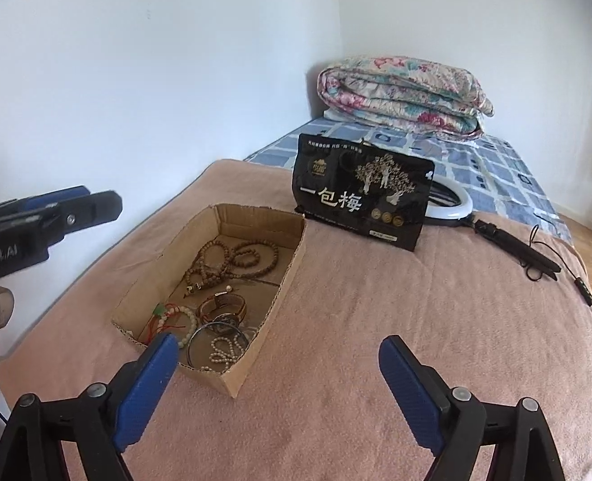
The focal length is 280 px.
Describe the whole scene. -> A bed-like surface with a pinkish-brown cover stands against pale walls, with an open cardboard box of beaded strands and bracelets on the left. Behind it are a black package with Chinese writing, a white ring-shaped object with a black handle and cord, and a folded floral quilt on a blue patterned cover. Black and blue gripper jaws show at the bottom, and another dark mechanical part juts in from the left.
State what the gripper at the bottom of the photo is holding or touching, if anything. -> The gripper isn't holding anything; its jaws are open and empty.
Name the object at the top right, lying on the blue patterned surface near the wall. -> A folded floral quilt
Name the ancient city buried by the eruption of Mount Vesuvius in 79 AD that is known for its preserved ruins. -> Pompeii
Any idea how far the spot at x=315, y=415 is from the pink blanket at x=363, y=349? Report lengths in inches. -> The segment joining the spot at x=315, y=415 and the pink blanket at x=363, y=349 has a length of 3.8 inches.
